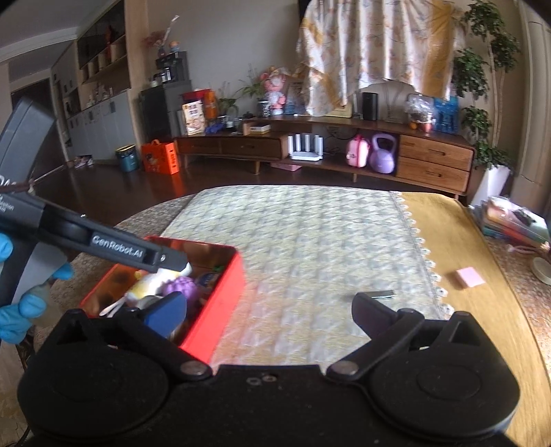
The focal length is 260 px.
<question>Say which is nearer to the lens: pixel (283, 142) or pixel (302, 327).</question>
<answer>pixel (302, 327)</answer>
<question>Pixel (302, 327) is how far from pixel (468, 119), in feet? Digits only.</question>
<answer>5.9</answer>
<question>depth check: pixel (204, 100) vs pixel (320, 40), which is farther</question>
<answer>pixel (204, 100)</answer>
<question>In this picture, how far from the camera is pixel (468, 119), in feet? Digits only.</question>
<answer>3.9</answer>
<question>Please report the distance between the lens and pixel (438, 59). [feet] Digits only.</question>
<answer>3.6</answer>
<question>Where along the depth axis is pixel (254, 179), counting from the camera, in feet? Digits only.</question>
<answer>6.5</answer>
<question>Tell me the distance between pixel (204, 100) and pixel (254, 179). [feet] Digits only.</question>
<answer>3.3</answer>
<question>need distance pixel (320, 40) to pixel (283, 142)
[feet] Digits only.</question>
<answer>2.8</answer>
